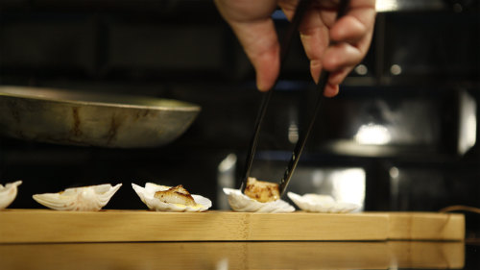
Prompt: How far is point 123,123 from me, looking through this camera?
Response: 1018 mm

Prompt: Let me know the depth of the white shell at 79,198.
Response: 993 mm

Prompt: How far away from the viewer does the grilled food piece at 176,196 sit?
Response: 1020 mm

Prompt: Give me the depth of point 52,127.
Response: 1004 mm

